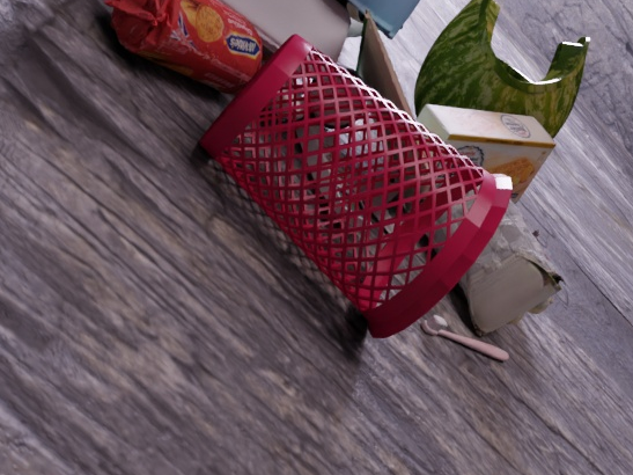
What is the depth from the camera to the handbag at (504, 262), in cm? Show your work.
Opposite edges: (499, 224), (550, 304)
Physical size across the line of sight: about 10.9 cm
Size in pixels = sqrt((550 - 499)^2 + (304 - 224)^2) = 95 px
Focal length: about 1060 px
Distance = focal length * physical size / size in pixels = 1060 * 10.9 / 95 = 121.6 cm
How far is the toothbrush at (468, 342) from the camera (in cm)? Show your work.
Opposite edges: (421, 319), (508, 354)
Physical size across the line of sight: about 10.0 cm
Size in pixels = sqrt((508 - 421)^2 + (354 - 319)^2) = 94 px
Distance = focal length * physical size / size in pixels = 1060 * 10.0 / 94 = 112.8 cm
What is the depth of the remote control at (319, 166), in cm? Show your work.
Opposite edges: (329, 122), (329, 214)
Physical size across the line of sight: about 9.5 cm
Size in pixels = 214 - 122 = 92 px
Distance = focal length * physical size / size in pixels = 1060 * 9.5 / 92 = 109.5 cm
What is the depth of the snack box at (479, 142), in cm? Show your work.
Opposite edges: (425, 105), (526, 189)
Physical size across the line of sight: about 16.4 cm
Size in pixels = sqrt((526 - 425)^2 + (189 - 105)^2) = 131 px
Distance = focal length * physical size / size in pixels = 1060 * 16.4 / 131 = 132.7 cm
